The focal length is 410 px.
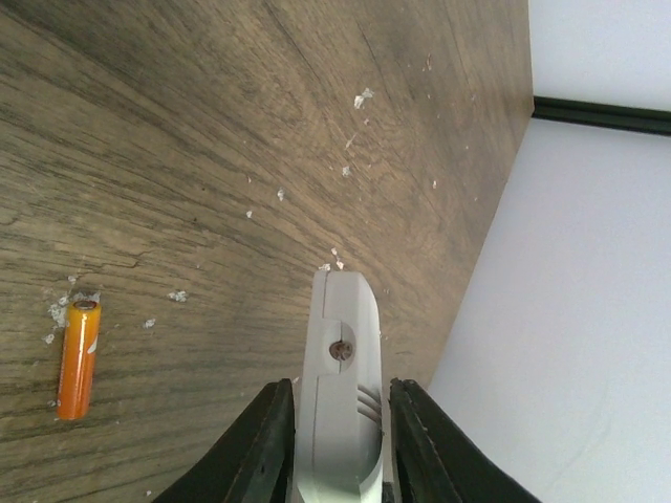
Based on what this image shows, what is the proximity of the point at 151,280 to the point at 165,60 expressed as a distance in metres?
0.085

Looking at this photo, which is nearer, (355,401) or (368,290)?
(355,401)

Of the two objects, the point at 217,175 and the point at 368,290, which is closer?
the point at 368,290

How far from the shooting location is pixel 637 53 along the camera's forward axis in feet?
1.829

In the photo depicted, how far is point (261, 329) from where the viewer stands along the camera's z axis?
0.801 ft

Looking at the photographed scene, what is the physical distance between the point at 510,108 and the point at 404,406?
0.594 metres

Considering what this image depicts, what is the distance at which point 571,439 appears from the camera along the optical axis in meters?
0.614

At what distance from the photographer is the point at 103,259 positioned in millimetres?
149

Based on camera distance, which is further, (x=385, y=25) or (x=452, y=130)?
(x=452, y=130)

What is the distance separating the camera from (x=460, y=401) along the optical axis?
0.687 m

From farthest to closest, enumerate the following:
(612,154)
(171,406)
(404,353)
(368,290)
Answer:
(612,154)
(404,353)
(171,406)
(368,290)

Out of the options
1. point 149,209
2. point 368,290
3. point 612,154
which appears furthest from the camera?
point 612,154

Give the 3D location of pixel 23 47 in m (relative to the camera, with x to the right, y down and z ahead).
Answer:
(-0.087, -0.057, 0.112)

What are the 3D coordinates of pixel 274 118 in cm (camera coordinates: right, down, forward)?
(-3.2, -6.7, 20.0)

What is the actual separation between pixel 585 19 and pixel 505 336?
47.2 cm

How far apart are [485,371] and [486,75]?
46.2cm

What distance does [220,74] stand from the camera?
16.7 centimetres

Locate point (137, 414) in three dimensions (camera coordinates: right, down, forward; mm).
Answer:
(-91, 72, 184)

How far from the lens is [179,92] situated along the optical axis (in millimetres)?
155

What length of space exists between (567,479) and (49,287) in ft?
2.353

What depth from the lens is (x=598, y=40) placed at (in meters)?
0.557

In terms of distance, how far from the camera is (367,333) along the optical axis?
3.60 inches

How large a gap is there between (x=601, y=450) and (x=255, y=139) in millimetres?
677
